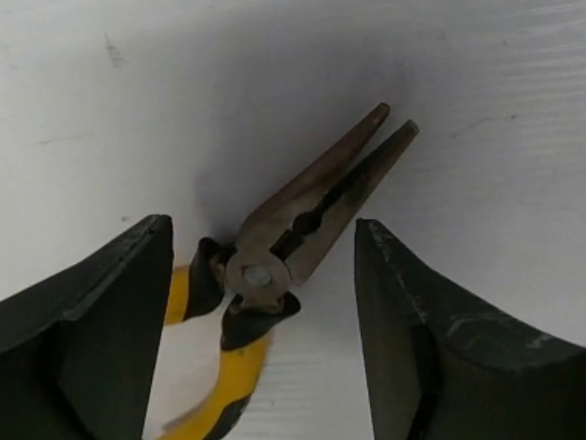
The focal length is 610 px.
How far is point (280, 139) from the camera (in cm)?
15.7
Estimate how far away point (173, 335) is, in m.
0.203
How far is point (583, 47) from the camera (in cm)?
13.1
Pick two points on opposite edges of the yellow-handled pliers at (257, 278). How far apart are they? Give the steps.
Real size ≈ 3.4 cm
Edge pixels: (201, 243), (299, 304)
Size in the image = √((299 - 201)² + (304 - 243)²) = 115 px
